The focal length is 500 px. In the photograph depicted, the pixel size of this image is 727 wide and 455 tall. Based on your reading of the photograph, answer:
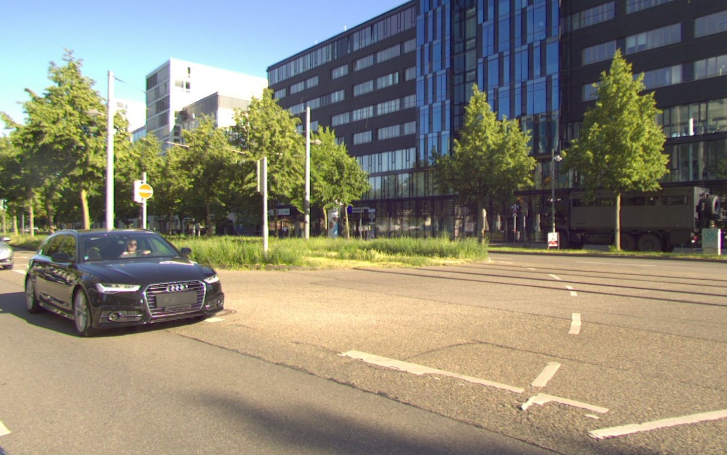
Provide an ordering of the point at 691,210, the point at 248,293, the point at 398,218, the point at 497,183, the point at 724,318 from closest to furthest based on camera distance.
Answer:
the point at 724,318 < the point at 248,293 < the point at 691,210 < the point at 497,183 < the point at 398,218

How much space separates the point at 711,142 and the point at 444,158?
20226mm

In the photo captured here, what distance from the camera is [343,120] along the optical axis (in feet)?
234

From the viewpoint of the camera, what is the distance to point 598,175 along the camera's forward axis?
2831 cm

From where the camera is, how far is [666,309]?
7960 millimetres

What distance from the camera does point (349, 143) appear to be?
70.1 metres

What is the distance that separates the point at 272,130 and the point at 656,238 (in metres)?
25.4

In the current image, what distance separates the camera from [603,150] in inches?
1039

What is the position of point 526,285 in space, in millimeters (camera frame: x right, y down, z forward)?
(3814, 1315, 11546)

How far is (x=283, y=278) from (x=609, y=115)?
23051 mm

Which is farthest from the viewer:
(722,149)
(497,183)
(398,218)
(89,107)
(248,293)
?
(398,218)

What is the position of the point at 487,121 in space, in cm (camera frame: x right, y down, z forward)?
(868, -713, 3434)

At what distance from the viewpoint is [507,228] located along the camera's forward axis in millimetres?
49354

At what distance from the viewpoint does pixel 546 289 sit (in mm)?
10863

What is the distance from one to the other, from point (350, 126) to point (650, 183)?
48242mm

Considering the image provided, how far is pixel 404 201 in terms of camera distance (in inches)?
2438

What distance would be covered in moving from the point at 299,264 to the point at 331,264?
2428 millimetres

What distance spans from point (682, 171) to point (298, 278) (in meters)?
36.0

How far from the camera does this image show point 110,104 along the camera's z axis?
2565cm

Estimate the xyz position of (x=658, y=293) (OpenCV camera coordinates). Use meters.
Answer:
(6.05, 1.31, 9.95)

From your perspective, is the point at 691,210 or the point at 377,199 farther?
the point at 377,199

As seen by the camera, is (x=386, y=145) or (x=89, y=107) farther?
(x=386, y=145)

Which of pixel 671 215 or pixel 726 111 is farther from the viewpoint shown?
pixel 726 111
